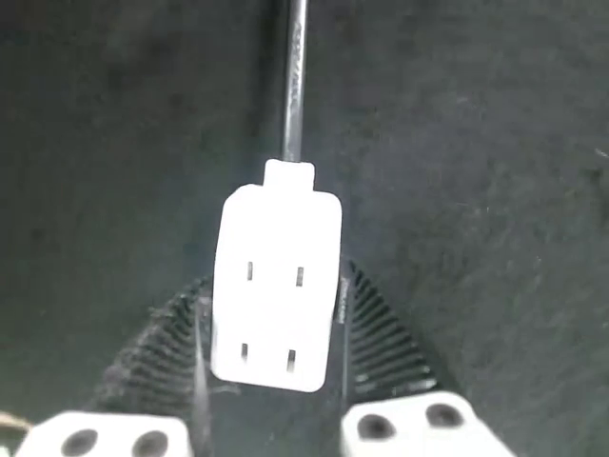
> Tell me the distance from the viewpoint to the plastic outlet block located at [276, 229]. Use inches.
4.2
> Estimate how far the surface at [483, 302] lies from the surface at [177, 204] in the physical scene. Use inches.
4.4
> The surface at [356, 62] closer than 3 inches to the lens? Reply YES or NO.
NO.
> Please compute the straight-line distance between the plastic outlet block located at [276, 229] and the surface at [356, 62]. Use inches.
2.1
> Find the depth of the surface at [177, 204]. Use inches.
5.0
